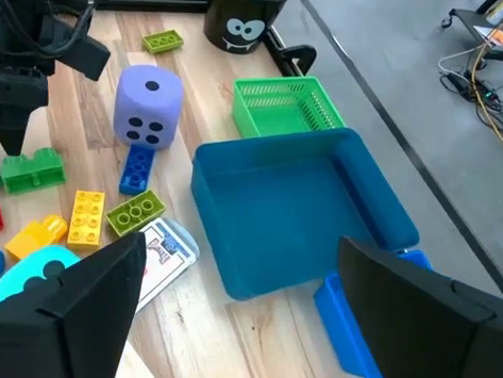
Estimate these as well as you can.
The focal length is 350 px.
- To close the sideways distance to the yellow brick @ (87, 208), should the arm shift left or right as seen by the wrist camera?
- left
- If a grasp were aimed at the exact centre of this view, on which side of the gripper would the yellow brick @ (87, 208) be, right or left?
- left
